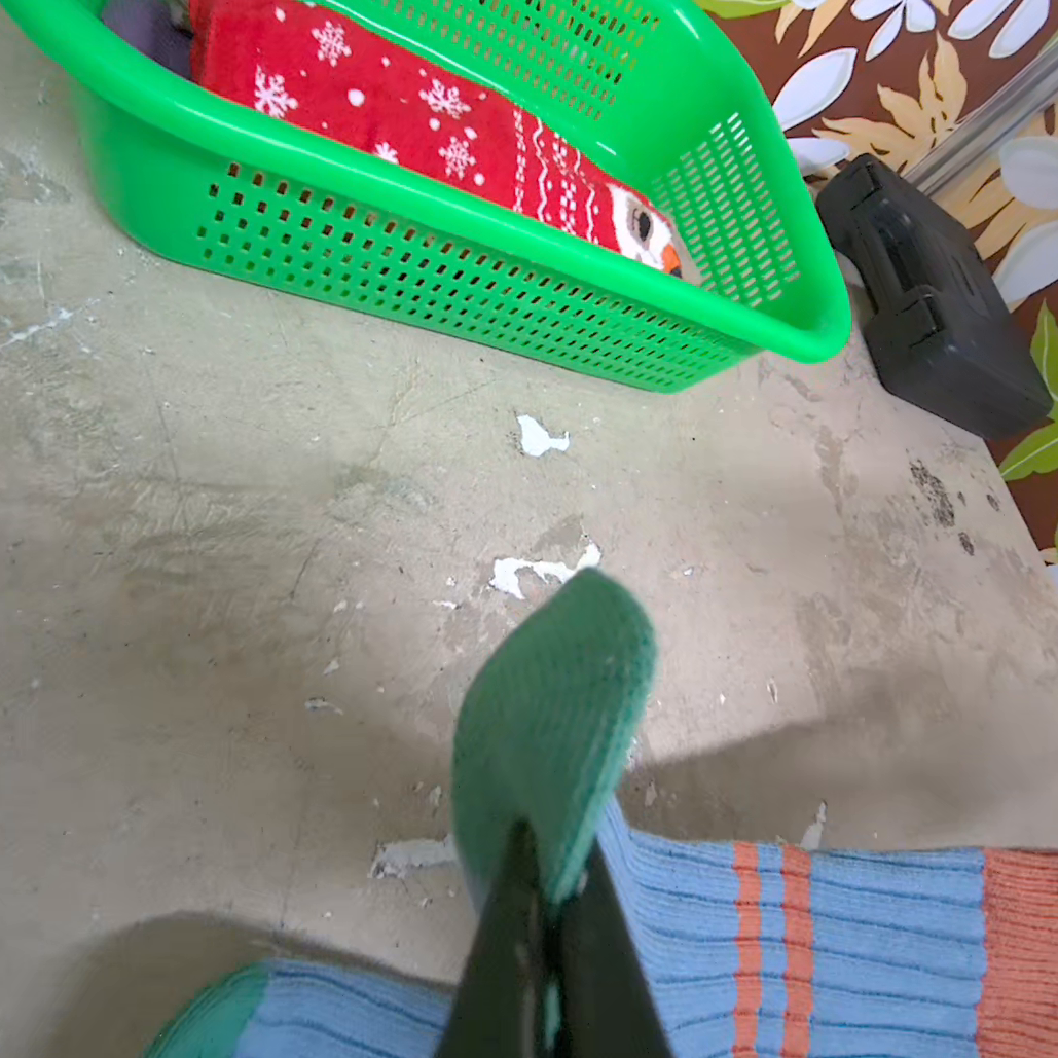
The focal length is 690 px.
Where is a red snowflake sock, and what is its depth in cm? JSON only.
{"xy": [280, 55], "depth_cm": 27.6}
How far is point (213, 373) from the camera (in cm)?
25.6
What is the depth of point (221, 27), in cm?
25.8
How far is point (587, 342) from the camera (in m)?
0.327
